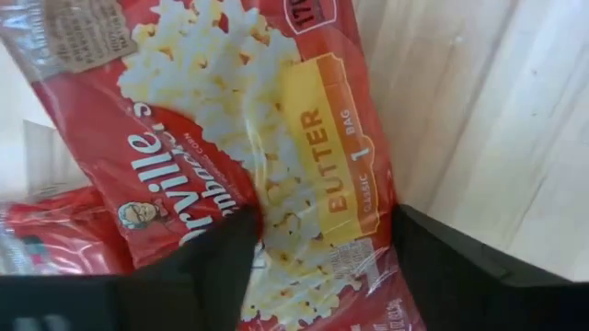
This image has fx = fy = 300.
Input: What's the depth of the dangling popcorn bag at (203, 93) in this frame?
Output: Roughly 9.0 centimeters.
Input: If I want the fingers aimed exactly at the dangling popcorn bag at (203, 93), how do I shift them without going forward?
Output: 3.8 centimeters left and 4.5 centimeters up, roughly.
